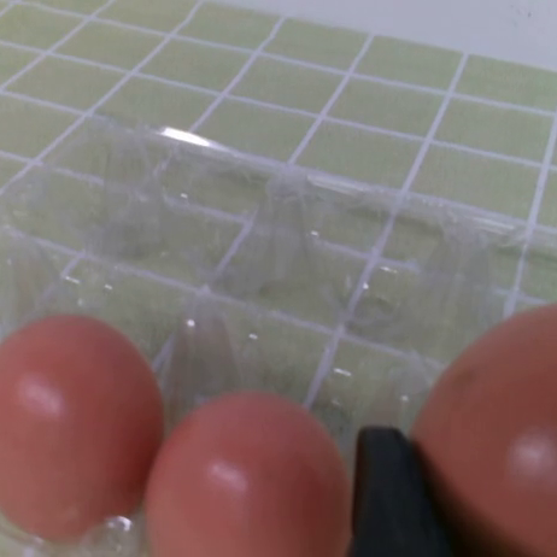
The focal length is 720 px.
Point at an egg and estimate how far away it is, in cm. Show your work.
Location: (66, 424)
Opposite edges: (19, 331), (109, 515)
Apparent size = √((109 − 19)² + (515 − 331)²) = 205 px
Actual size ≈ 4.5 cm
Distance = focal length × actual size / apparent size = 720 × 4.5 / 205 = 15.8 cm
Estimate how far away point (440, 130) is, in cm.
32.6
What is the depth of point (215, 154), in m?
0.304
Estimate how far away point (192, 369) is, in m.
0.226
